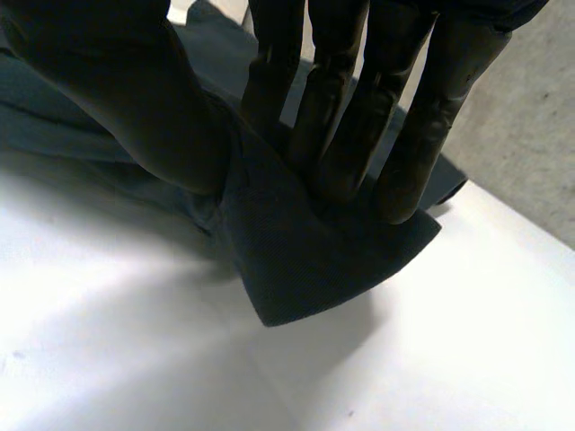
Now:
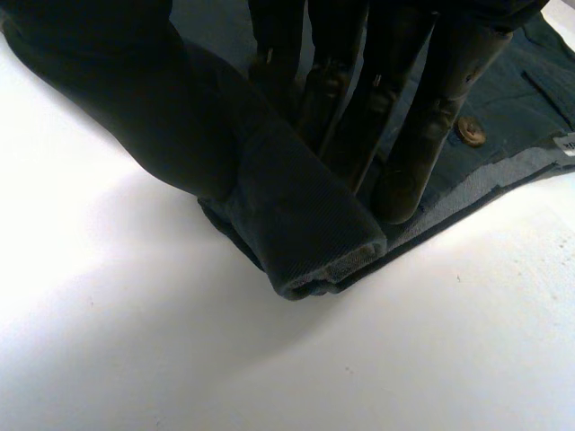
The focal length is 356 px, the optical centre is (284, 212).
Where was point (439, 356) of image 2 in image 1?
out of view
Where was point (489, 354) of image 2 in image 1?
out of view
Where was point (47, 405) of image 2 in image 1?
out of view
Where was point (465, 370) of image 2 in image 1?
out of view
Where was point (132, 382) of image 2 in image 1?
out of view
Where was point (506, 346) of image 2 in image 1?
out of view
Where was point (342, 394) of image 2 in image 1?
out of view
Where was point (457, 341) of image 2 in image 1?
out of view
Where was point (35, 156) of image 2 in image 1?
out of view
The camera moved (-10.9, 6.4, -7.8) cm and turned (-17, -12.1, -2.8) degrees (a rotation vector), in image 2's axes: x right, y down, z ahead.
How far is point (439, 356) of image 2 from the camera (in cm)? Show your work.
Match in image 1: out of view, so can't triangulate
Depth ≈ 13.4 cm
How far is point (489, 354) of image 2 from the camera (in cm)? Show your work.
Match in image 1: out of view, so can't triangulate
Depth ≈ 13.9 cm
